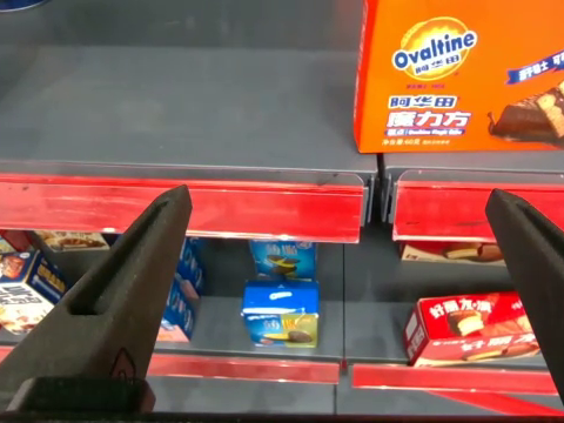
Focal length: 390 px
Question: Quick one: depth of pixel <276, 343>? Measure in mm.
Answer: 584

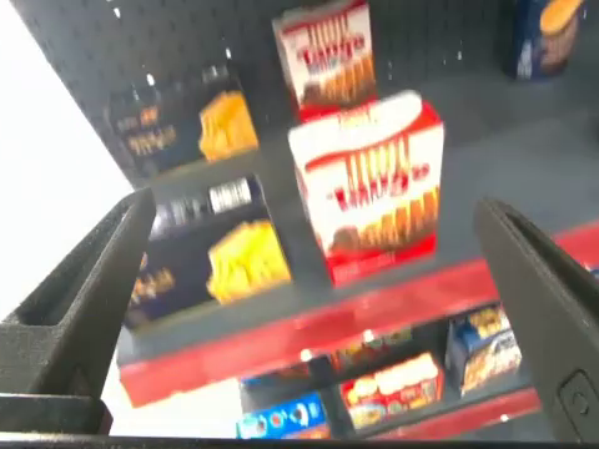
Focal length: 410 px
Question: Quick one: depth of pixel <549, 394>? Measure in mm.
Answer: 90

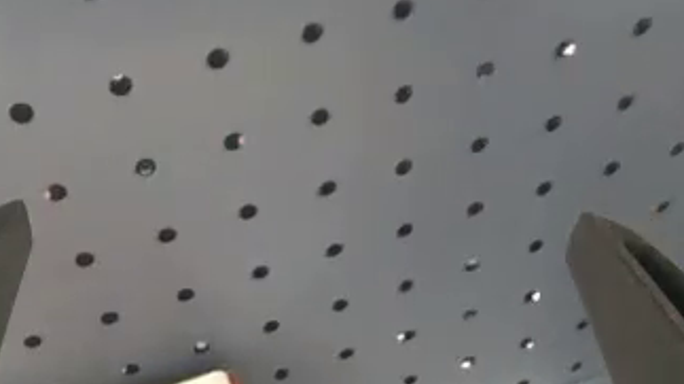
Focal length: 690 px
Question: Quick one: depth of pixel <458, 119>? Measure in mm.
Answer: 214

